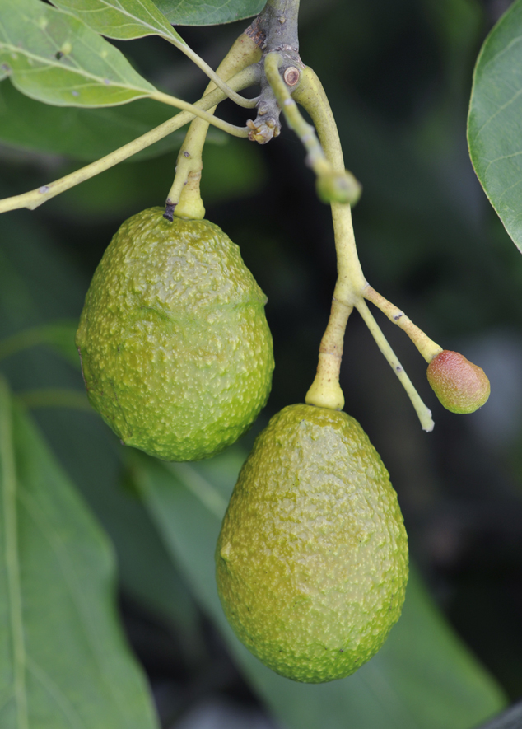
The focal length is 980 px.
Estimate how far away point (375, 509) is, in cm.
32.9
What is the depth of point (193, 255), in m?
0.33
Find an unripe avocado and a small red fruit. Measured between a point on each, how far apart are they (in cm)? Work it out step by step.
Unripe avocado: pixel (312, 548), depth ≈ 32.1 cm
Small red fruit: pixel (458, 382), depth ≈ 30.6 cm
Difference in the image plane ≈ 7.0 cm
Depth difference = 32.1 − 30.6 = 1.5 cm
Total distance = √(difference in the image plane² + depth difference²) = √(7.0² + 1.5²) = 7.2 cm
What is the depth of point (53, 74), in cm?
29.3
